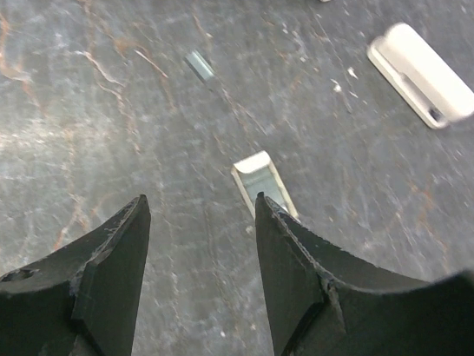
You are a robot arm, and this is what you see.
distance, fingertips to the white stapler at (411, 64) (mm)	281
